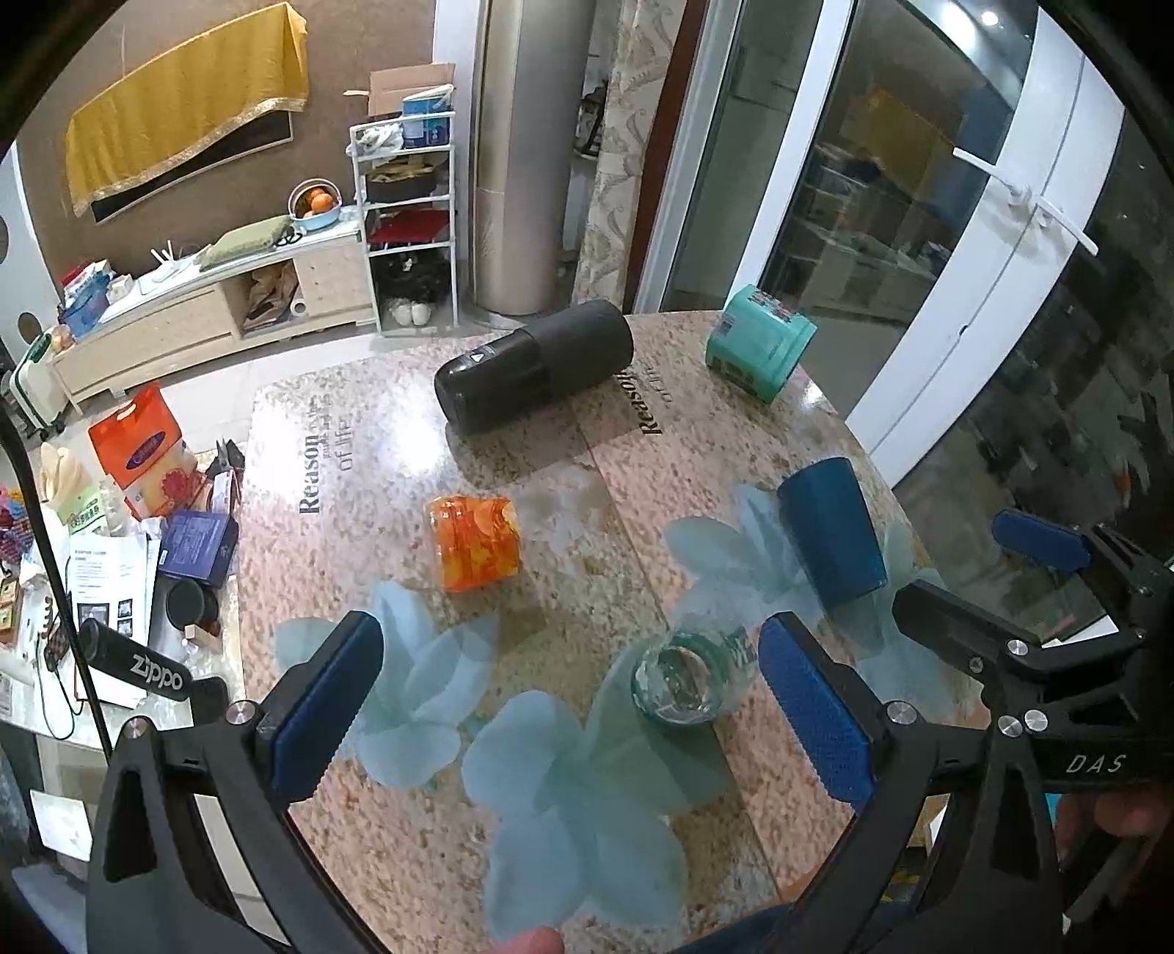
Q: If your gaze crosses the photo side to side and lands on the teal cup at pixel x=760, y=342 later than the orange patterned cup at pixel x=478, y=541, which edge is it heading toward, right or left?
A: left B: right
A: B: right
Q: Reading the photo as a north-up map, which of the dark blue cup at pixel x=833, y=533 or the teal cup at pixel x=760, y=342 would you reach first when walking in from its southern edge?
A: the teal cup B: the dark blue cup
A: B: the dark blue cup
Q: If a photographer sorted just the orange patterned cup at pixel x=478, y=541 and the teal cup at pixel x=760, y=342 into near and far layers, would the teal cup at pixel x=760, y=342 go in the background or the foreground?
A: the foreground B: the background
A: B: the background
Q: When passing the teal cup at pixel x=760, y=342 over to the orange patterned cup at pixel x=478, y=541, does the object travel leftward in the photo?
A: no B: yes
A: B: yes
